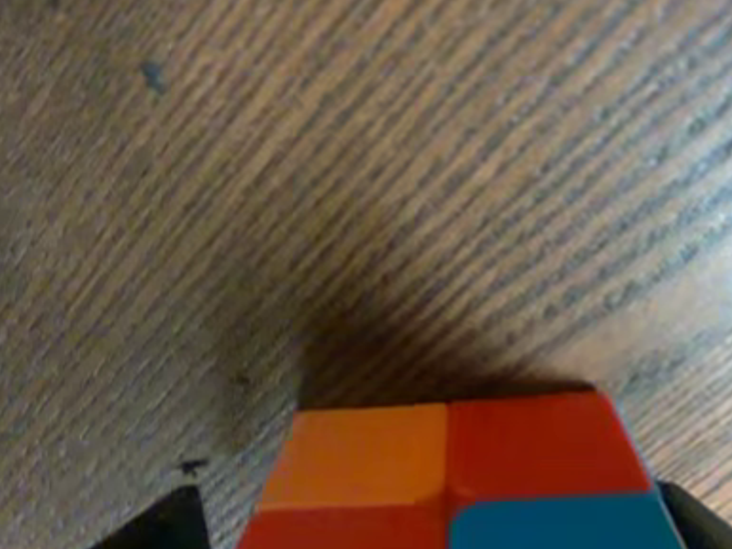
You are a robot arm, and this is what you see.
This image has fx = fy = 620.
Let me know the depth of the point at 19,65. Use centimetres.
9.0

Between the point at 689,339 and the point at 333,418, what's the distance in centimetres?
5.6

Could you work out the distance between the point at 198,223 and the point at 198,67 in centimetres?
2.2

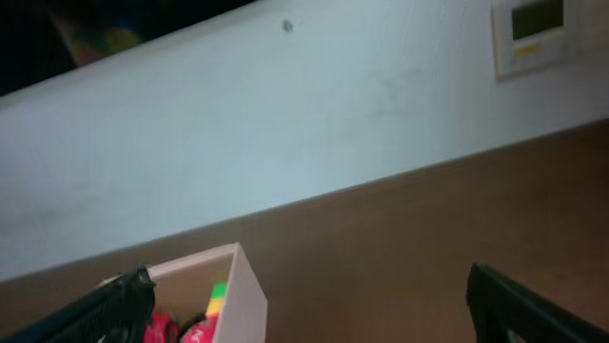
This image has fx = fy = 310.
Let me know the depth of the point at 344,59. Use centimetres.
55.7

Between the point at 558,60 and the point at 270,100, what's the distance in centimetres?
52.1

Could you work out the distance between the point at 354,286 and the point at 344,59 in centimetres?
38.5

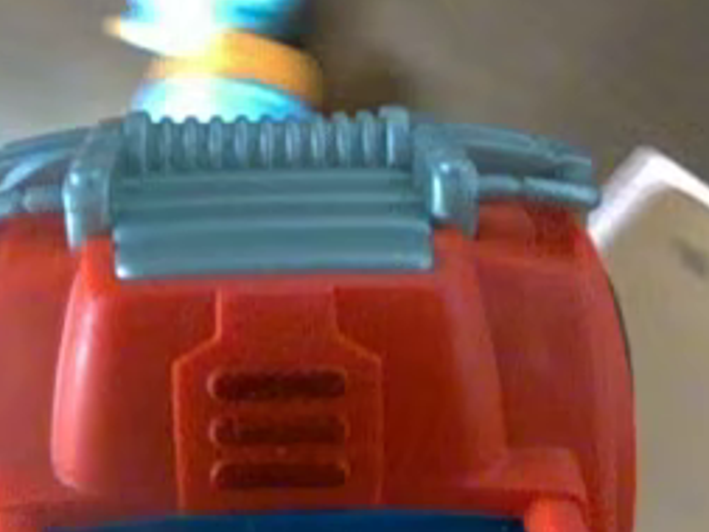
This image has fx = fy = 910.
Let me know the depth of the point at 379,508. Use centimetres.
7.2

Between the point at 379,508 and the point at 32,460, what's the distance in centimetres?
2.8

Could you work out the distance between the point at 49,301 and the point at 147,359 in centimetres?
1.1

